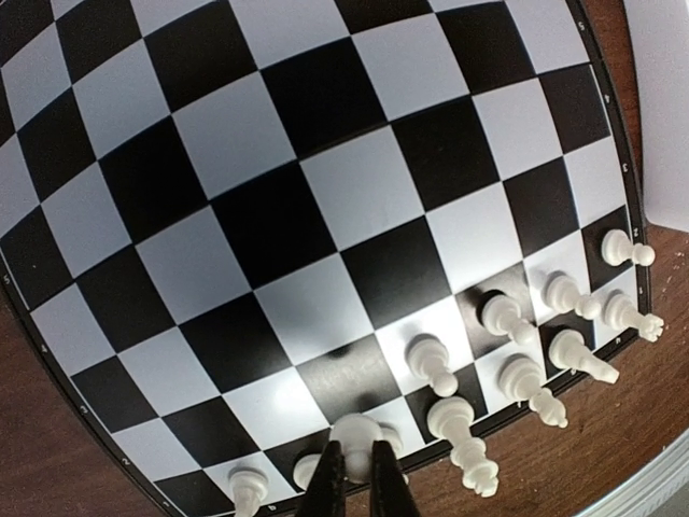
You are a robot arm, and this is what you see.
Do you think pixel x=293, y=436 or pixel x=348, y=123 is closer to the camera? pixel x=348, y=123
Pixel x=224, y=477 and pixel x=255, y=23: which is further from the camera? pixel x=224, y=477
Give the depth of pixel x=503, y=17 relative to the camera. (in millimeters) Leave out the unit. 105
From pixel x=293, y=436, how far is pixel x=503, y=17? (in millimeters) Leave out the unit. 182
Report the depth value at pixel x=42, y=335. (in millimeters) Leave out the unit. 110
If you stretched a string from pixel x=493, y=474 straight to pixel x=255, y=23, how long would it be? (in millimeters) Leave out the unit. 170
